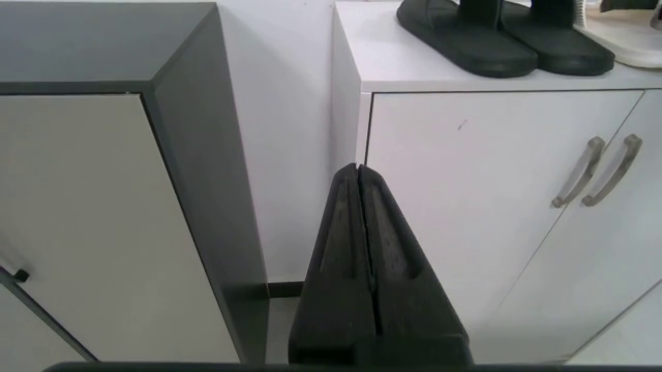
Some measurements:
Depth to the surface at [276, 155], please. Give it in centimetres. 49.9 centimetres.
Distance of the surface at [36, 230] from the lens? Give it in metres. 0.275 metres.
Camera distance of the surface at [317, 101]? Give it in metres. 0.443 metres.
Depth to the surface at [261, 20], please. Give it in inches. 14.5 inches.
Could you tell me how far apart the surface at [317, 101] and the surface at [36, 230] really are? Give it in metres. 0.317 metres.
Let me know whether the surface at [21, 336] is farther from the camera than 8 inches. Yes.
